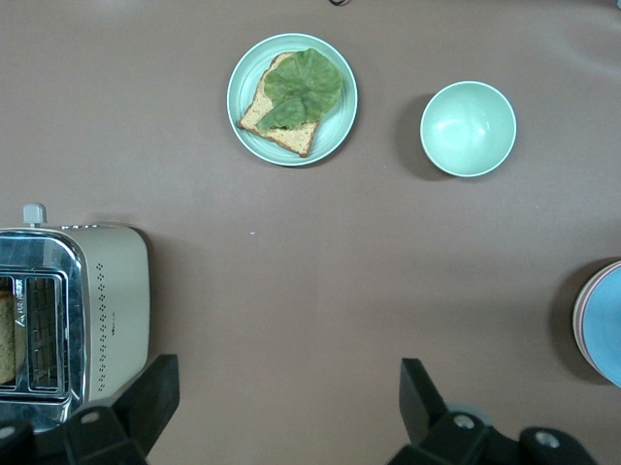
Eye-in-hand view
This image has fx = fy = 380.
Is it the spot at <38, 351> or the spot at <136, 319> that's closer to the camera?
[1] the spot at <136, 319> [2] the spot at <38, 351>
Answer: 2
Depth reading at the spot at <506, 281>?
[1] 282.9 centimetres [2] 59.1 centimetres [3] 129.3 centimetres [4] 27.0 centimetres
Answer: 2
Guess how far the spot at <289, 131> is from the lens.
[1] 27.3 centimetres [2] 57.7 centimetres
Answer: 2
What's the depth of the spot at <216, 275> in this frame?
[1] 61.0 centimetres [2] 27.9 centimetres
Answer: 1
